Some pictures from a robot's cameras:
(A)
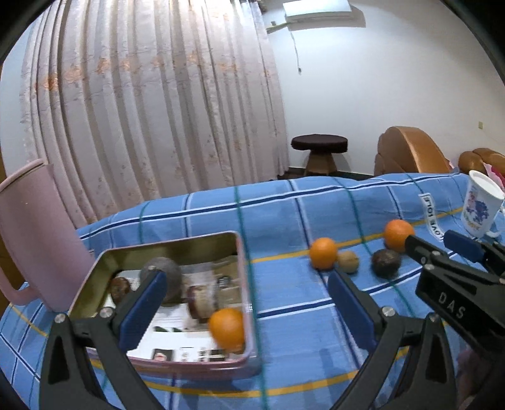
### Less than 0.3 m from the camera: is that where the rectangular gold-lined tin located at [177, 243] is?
yes

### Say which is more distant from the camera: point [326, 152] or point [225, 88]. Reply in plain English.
When point [326, 152] and point [225, 88] are compared by camera distance, the farther is point [326, 152].

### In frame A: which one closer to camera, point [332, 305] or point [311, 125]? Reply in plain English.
For point [332, 305] versus point [311, 125], closer to the camera is point [332, 305].

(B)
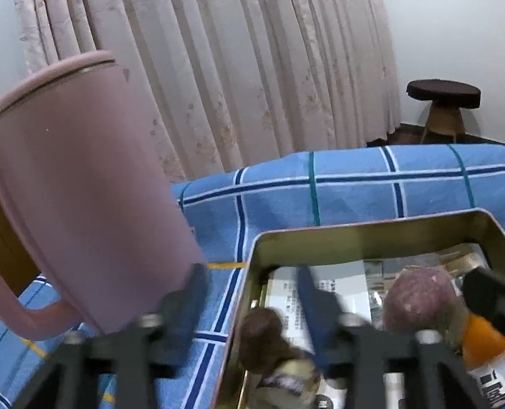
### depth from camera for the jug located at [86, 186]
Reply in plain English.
Relative to the camera, the jug located at [86, 186] sits at a depth of 0.13 m.

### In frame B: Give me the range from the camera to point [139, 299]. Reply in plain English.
Point [139, 299] sits 0.17 m from the camera.

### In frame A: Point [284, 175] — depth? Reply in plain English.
The estimated depth of point [284, 175] from the camera is 2.33 m.

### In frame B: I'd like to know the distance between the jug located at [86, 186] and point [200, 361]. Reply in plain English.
From the jug located at [86, 186] to point [200, 361] it is 0.14 m.

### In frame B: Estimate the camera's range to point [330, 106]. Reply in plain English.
Judging by eye, point [330, 106] is 1.30 m from the camera.

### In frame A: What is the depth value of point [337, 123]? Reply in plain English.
The range from the camera to point [337, 123] is 1.95 m.

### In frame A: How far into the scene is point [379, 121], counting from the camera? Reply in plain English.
The range from the camera to point [379, 121] is 1.69 m.

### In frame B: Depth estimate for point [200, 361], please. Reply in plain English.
Point [200, 361] has a depth from the camera of 0.16 m.

